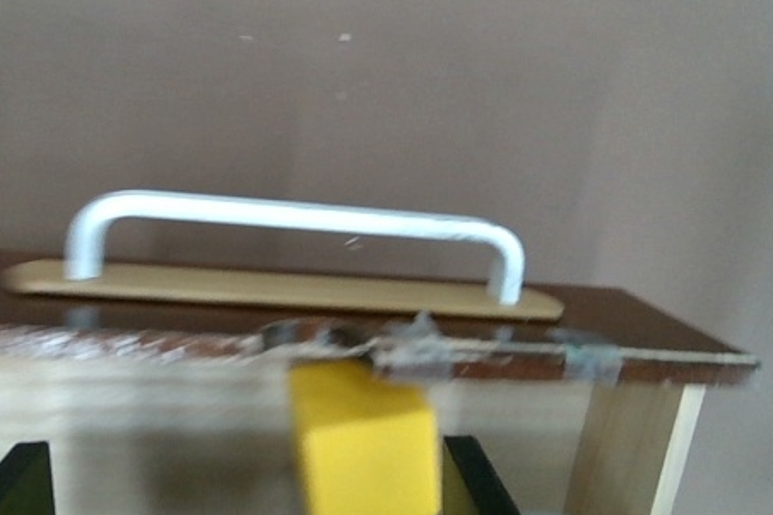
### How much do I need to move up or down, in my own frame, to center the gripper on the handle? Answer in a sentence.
In the end effector frame, the vertical misalignment between the approach axis and the handle is 4.7 centimetres up.

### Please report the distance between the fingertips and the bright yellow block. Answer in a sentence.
From the end effector fingertips to the bright yellow block it is 5.1 centimetres.

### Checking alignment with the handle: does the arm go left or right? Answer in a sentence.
The handle is positioned to the gripper's left.

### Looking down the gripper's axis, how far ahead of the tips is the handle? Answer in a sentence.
In the pointing direction, the distance still to close between the jaws and the handle is 6.3 centimetres.

